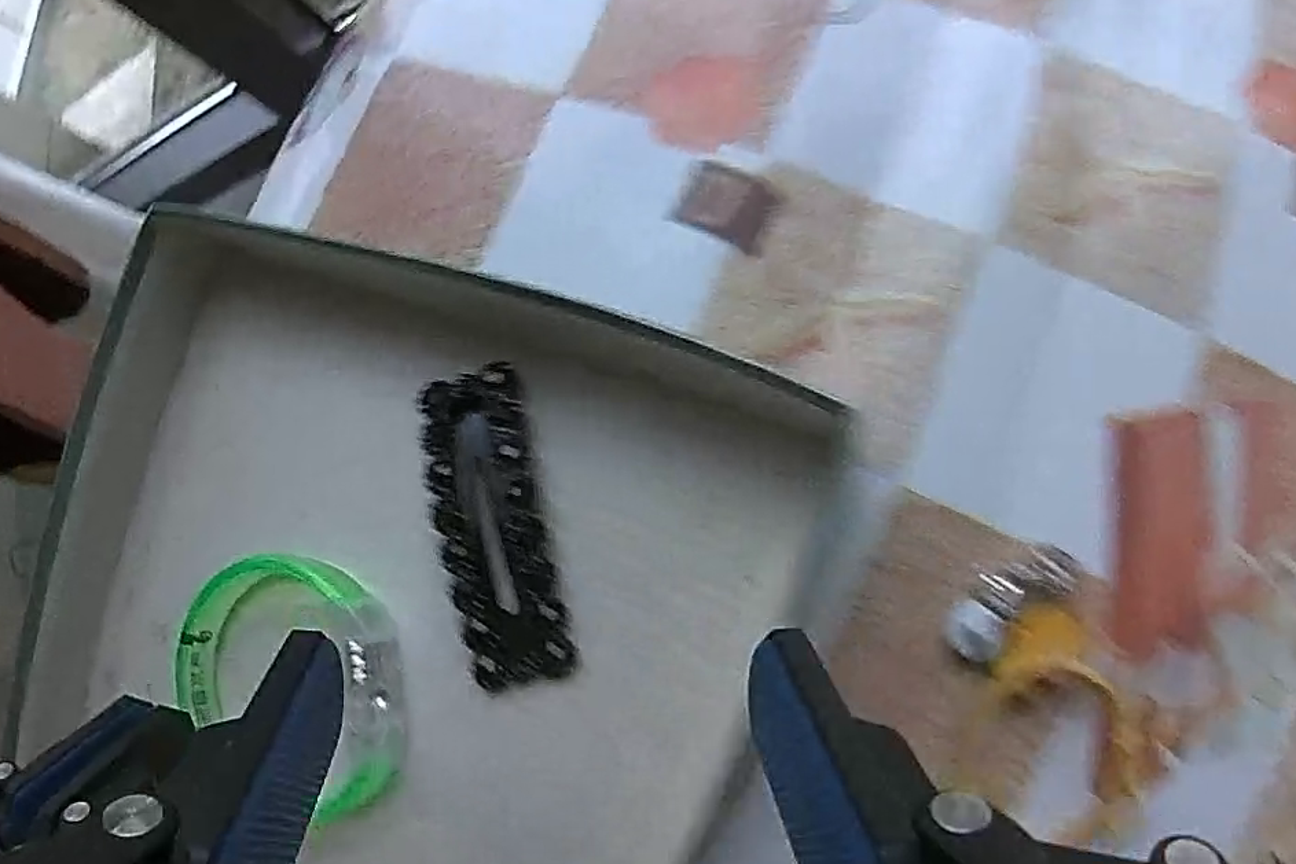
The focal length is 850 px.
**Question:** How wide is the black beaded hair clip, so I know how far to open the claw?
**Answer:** about 2.7 cm

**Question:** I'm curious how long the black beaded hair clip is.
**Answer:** about 8.0 cm

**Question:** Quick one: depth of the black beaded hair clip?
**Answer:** about 21.6 cm

